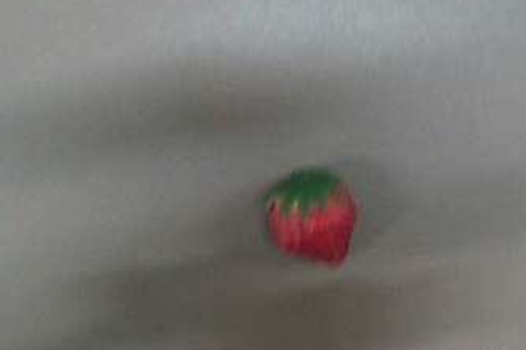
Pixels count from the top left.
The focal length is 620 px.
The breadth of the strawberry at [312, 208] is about 3 cm.
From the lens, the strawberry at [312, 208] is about 23 cm away.
